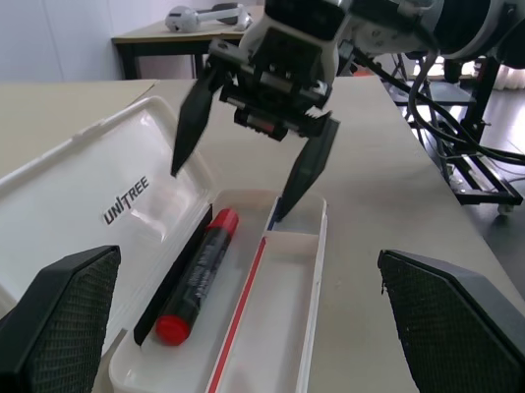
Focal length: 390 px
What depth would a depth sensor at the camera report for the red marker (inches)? 8
